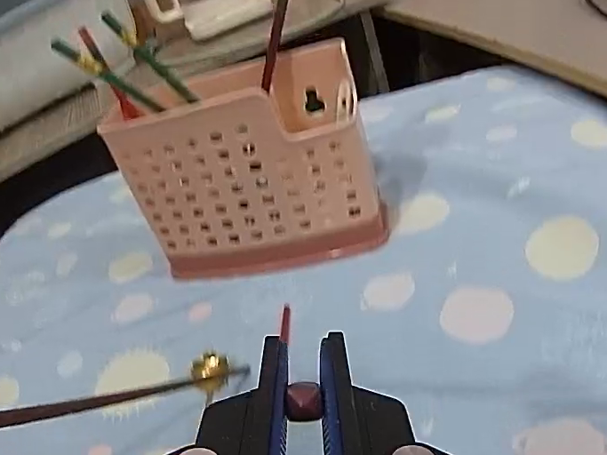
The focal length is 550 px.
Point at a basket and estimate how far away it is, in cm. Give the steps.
Position in the image: (244, 180)
Endpoints: (217, 71), (267, 270)
Size in pixels = √((267 − 217)² + (270 − 71)²) = 205 px
Real size ≈ 15.9 cm
Depth = focal length × real size / size in pixels = 550 × 15.9 / 205 = 42.7 cm
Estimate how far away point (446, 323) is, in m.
0.333
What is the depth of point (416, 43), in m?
0.919
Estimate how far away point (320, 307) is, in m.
0.380
